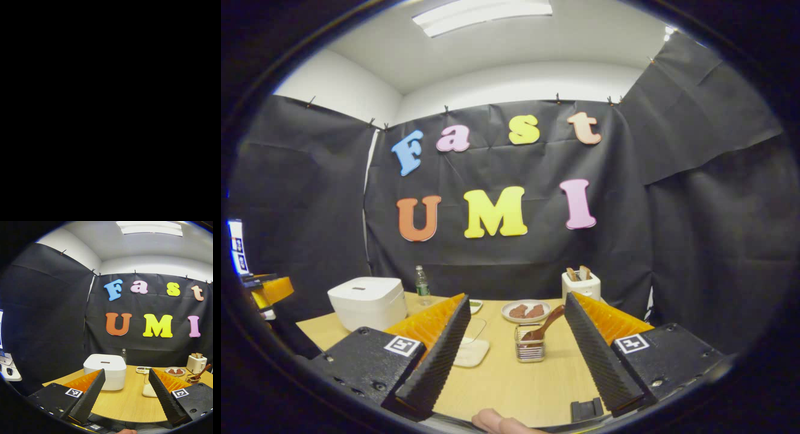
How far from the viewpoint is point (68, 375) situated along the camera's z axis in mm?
592

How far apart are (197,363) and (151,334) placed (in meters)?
0.603

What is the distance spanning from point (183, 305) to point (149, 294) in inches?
17.90

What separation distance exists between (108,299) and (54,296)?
0.677 metres

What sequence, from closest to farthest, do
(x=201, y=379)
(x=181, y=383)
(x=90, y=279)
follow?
(x=181, y=383) → (x=201, y=379) → (x=90, y=279)

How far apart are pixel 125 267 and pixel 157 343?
5.378ft

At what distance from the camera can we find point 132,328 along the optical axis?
40.35 inches

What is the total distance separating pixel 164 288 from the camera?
2.995ft

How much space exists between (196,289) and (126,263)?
1.432 metres

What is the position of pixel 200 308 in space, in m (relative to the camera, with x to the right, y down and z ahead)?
(1.046, -0.268, 0.657)

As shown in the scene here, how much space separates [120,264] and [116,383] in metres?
2.091

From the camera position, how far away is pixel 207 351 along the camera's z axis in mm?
536

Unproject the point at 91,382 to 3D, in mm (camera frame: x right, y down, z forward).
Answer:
(-24, 78, 100)

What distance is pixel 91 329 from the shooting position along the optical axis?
1173mm

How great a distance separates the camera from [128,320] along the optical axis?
1056 millimetres

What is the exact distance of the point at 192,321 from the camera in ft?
2.349

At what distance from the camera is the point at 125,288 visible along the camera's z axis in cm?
111.9

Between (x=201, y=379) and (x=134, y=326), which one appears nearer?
(x=201, y=379)

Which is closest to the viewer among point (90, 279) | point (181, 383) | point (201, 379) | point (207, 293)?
point (181, 383)

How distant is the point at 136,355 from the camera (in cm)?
96.2

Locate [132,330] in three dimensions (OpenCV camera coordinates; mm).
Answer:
(289, 40, 1021)

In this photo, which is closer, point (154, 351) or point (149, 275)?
point (154, 351)

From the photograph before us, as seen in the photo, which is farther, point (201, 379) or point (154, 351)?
point (154, 351)
